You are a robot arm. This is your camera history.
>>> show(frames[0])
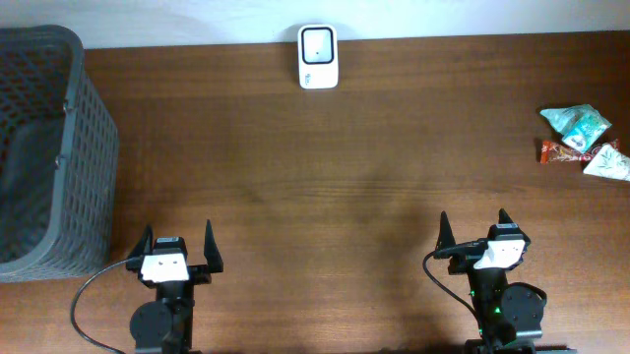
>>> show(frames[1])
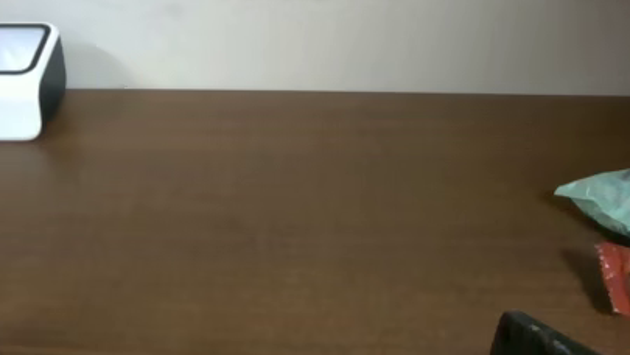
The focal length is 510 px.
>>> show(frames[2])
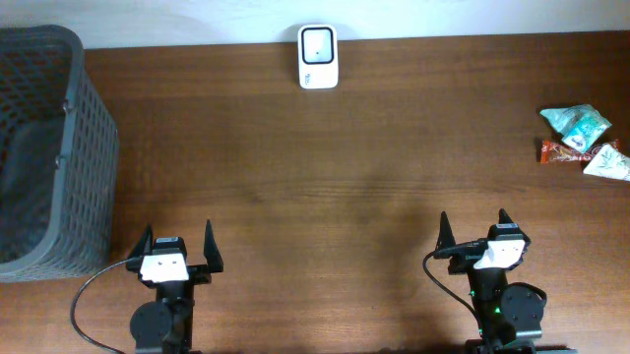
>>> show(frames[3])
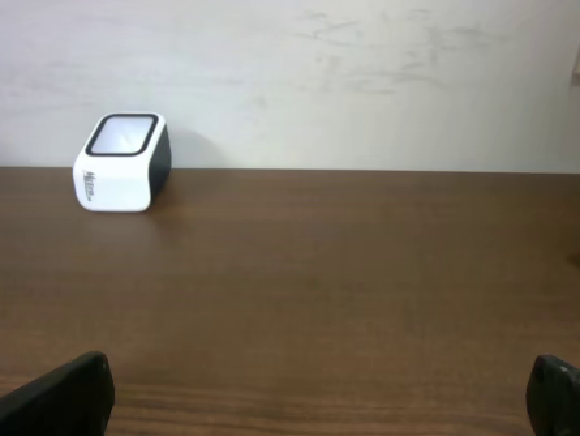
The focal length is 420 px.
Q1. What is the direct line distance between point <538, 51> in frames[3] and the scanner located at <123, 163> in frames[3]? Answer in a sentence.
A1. Taking depth into account, point <538, 51> in frames[3] and the scanner located at <123, 163> in frames[3] are 54.0 cm apart.

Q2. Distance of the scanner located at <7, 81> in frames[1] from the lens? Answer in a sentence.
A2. Measured from the camera, the scanner located at <7, 81> in frames[1] is 44.7 cm away.

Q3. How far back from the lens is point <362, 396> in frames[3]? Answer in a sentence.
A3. Point <362, 396> in frames[3] has a depth from the camera of 28.4 cm.

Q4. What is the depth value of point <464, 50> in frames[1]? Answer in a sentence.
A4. The camera is separated from point <464, 50> in frames[1] by 62.9 cm.

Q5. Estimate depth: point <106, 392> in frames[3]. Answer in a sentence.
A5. The distance from the camera to point <106, 392> in frames[3] is 9.5 cm.

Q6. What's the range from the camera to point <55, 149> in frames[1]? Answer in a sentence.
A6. The z-distance from the camera to point <55, 149> in frames[1] is 46.5 cm.

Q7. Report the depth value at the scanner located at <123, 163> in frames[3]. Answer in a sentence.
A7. The estimated depth of the scanner located at <123, 163> in frames[3] from the camera is 50.5 cm.

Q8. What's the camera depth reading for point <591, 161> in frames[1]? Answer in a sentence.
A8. The distance from the camera to point <591, 161> in frames[1] is 53.1 cm.

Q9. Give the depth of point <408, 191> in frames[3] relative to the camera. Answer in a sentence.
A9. The camera is separated from point <408, 191> in frames[3] by 56.1 cm.

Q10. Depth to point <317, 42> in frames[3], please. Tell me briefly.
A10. The depth at point <317, 42> in frames[3] is 54.7 cm.

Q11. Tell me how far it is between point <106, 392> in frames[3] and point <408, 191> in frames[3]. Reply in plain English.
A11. Straight-line distance, point <106, 392> in frames[3] to point <408, 191> in frames[3]: 51.3 cm.

